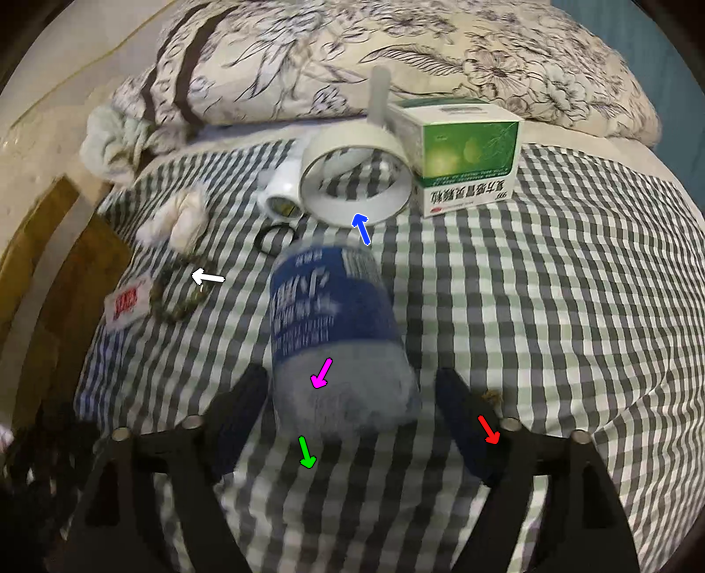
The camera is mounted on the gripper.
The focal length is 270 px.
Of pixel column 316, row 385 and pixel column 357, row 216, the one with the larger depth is pixel column 357, row 216.
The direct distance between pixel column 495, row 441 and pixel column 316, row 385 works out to 6.2 centimeters.
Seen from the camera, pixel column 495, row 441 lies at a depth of 6.2 centimeters.
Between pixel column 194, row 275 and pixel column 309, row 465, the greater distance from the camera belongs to pixel column 194, row 275.
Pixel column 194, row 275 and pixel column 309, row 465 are 18.2 centimeters apart.
